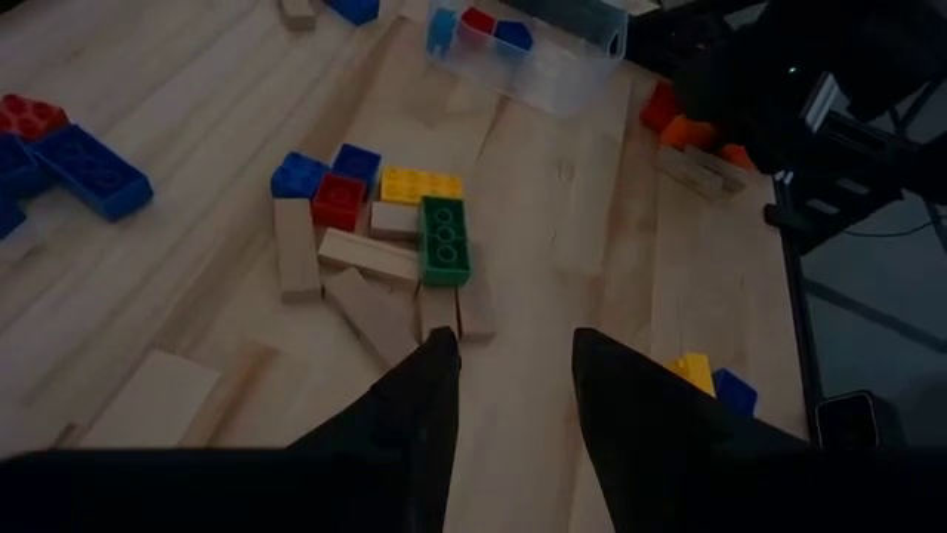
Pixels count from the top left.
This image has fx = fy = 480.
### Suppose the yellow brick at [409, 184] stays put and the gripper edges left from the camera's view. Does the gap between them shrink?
yes

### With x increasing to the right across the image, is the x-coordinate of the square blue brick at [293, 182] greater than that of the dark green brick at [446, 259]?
no

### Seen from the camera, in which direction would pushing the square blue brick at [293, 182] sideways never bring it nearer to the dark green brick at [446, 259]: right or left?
left

